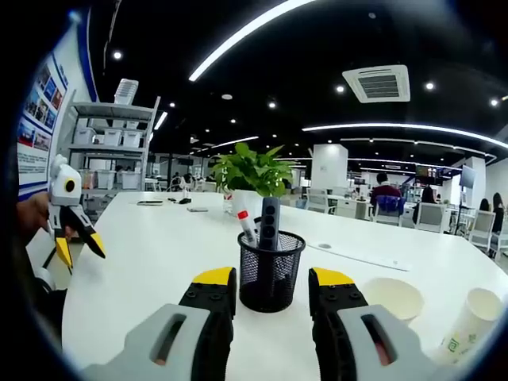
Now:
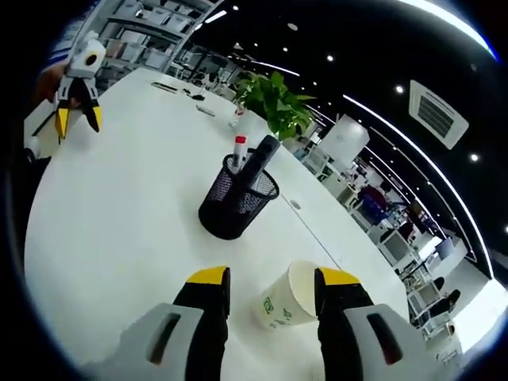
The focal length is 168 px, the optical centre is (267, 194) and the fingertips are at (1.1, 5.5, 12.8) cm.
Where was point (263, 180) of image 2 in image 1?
[284, 240]
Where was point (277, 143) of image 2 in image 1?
[276, 200]
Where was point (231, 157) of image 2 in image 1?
[243, 235]
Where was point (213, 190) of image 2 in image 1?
[244, 272]
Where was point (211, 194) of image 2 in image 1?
[244, 277]
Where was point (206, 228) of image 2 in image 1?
[255, 309]
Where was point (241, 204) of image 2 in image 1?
[277, 270]
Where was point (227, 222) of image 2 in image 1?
[272, 294]
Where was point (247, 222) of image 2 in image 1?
[291, 284]
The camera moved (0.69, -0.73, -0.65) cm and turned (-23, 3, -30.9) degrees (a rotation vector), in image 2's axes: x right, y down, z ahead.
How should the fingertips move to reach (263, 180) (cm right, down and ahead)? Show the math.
Same point in image 1: (284, 240)
Lens distortion: small
Corrected for the turn = (284, 240) rotated by (23, -3, 30.9) degrees = (268, 174)
Disparity in y = 174 - 180 = -6 px, too small to triangulate
Estimated depth ≈ 26.6 cm
Right of the camera = (x - centre x) × depth / focal length = (263 - 267) × 26.6 / 168 = -0.6 cm
Down from the camera = (y - centre y) × depth / focal length = (180 - 194) × 26.6 / 168 = -2.2 cm
From the fingertips = (right, down, depth) - fingertips = (-0.6, -2.2, 26.6) - (1.1, 5.5, 12.8) = (-1.7, -7.7, 13.8) cm
Between the fingers? no
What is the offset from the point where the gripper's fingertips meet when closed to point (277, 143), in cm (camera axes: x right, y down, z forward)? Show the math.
Same point in image 1: (276, 200)
Lens distortion: small
Corrected for the turn = (276, 200) rotated by (23, -3, 30.9) degrees = (282, 135)
Disparity in y = 135 - 143 = -8 px, too small to triangulate
Estimated depth ≈ 23.4 cm
Right of the camera ≈ 1.4 cm
Down from the camera ≈ -7.3 cm
From the fingertips = (right, down, depth) - fingertips = (1.4, -7.3, 23.4) - (1.1, 5.5, 12.8) = (0.3, -12.8, 10.6) cm
Between the fingers? no
